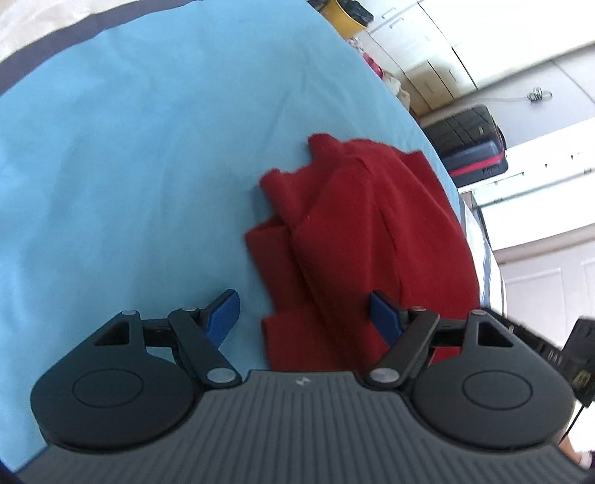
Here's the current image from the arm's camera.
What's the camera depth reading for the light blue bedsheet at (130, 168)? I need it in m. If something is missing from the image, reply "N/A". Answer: It's 0.134 m away.
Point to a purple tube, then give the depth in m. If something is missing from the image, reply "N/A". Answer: N/A
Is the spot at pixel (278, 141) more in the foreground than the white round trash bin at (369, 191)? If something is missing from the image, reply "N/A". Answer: N/A
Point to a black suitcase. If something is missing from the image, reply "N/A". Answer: (472, 145)
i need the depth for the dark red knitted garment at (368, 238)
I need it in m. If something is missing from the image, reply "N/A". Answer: 0.157 m.
